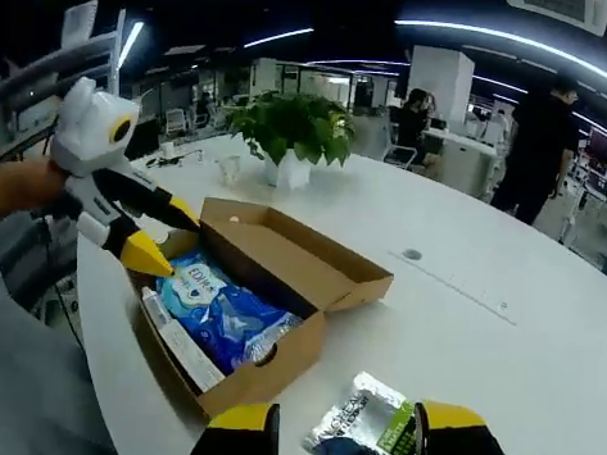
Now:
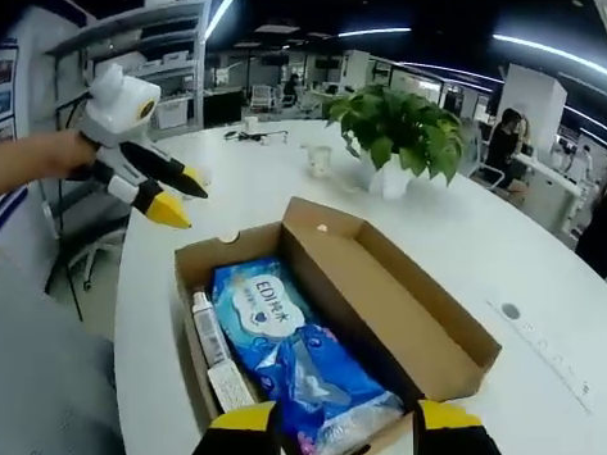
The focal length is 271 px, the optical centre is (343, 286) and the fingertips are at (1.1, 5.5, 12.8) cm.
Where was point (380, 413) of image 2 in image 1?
[286, 329]
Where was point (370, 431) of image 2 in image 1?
[277, 337]
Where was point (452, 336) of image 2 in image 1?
[349, 276]
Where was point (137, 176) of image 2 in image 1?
[109, 212]
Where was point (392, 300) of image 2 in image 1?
[295, 260]
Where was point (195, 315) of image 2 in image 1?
[145, 302]
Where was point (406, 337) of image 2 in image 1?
[307, 279]
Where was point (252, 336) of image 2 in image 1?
[190, 308]
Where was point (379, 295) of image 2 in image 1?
[283, 257]
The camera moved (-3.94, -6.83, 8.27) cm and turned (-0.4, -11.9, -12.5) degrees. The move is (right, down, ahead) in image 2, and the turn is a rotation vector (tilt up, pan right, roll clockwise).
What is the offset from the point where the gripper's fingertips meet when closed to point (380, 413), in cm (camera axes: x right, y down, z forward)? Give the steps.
Same point in image 1: (286, 329)
Lens distortion: too large to triangulate
Depth ≈ 20.7 cm
Right of the camera ≈ 3.1 cm
Down from the camera ≈ 10.6 cm
Offset = (right, down, depth) - fingertips = (3.1, 10.6, 20.7) - (1.1, 5.5, 12.8) = (2.0, 5.1, 7.9) cm
Would closing now pinch that exact spot? no
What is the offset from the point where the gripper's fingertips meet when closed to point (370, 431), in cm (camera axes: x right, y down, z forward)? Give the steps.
Same point in image 1: (277, 337)
Lens distortion: too large to triangulate
Depth ≈ 19.9 cm
Right of the camera ≈ 2.2 cm
Down from the camera ≈ 11.9 cm
Offset = (right, down, depth) - fingertips = (2.2, 11.9, 19.9) - (1.1, 5.5, 12.8) = (1.1, 6.4, 7.1) cm
Would closing now pinch that exact spot? no
